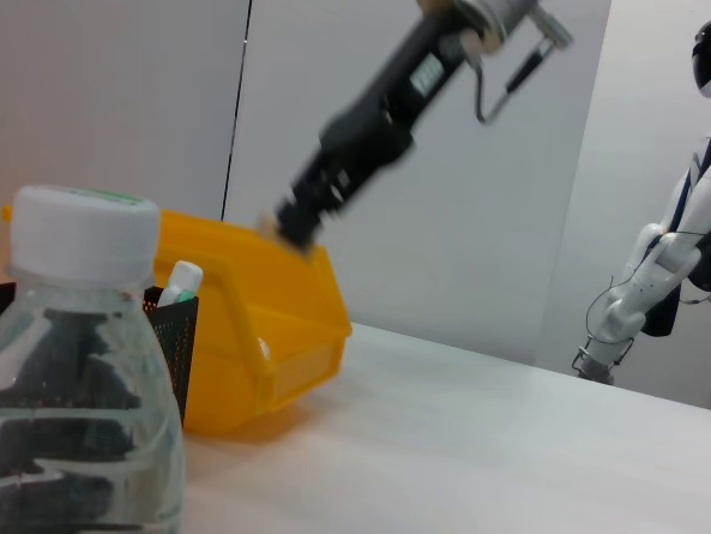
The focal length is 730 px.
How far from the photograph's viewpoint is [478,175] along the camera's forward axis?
0.817 meters

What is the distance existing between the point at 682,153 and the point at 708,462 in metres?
2.005

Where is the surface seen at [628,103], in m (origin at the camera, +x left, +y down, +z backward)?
(-0.882, -0.528, -2.402)

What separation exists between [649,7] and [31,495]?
8.410 feet

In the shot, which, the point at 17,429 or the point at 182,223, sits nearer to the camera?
the point at 17,429

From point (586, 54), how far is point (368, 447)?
0.496 meters

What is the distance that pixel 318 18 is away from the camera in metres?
0.840

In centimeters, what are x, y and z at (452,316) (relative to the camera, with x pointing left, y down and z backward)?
(-11.2, 5.7, -84.5)

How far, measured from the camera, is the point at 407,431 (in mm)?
548

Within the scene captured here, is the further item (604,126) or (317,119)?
(604,126)

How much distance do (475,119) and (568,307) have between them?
1.843 meters

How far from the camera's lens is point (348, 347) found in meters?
0.741

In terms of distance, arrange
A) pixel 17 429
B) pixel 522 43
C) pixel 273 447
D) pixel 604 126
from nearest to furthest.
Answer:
pixel 17 429 < pixel 273 447 < pixel 522 43 < pixel 604 126

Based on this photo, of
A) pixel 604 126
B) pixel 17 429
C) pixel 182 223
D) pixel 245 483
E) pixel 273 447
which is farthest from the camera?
pixel 604 126

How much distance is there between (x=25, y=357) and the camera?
6.22 inches

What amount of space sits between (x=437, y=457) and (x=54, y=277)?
396 mm

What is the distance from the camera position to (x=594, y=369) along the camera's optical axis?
2.007 meters

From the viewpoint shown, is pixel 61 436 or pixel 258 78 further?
pixel 258 78

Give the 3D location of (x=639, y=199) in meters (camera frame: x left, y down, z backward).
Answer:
(-0.926, -0.220, -2.423)

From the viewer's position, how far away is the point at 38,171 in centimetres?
59.5

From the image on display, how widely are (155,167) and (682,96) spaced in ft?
6.810

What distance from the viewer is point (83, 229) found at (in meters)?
0.155

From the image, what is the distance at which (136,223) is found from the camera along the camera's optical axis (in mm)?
162
